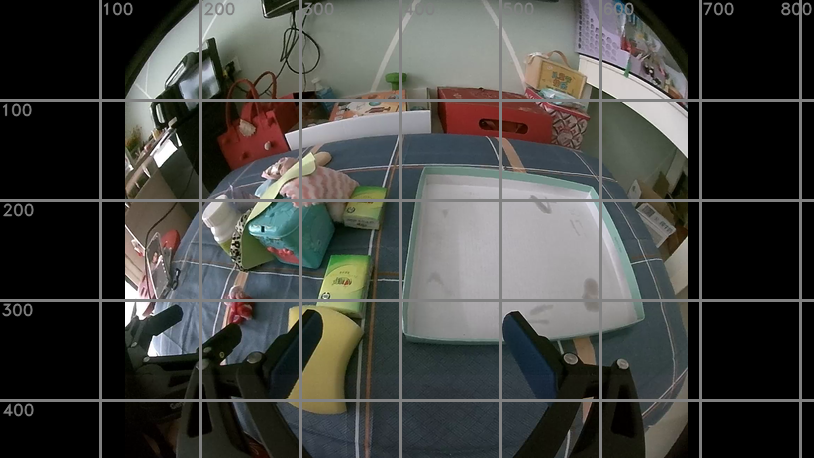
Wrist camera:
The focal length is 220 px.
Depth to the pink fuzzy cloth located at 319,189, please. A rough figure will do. 8 inches
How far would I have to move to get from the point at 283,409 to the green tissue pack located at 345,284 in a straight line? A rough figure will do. 6 inches
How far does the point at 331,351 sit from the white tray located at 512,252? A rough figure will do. 9 inches
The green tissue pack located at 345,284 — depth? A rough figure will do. 8 inches
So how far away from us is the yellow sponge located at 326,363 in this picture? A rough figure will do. 6 inches
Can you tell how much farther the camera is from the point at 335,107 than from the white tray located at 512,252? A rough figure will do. 12 inches
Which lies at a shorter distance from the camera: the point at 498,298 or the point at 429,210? The point at 498,298
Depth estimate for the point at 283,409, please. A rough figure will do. 6 inches
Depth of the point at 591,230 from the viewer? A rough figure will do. 9 inches
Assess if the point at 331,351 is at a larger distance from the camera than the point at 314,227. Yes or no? No
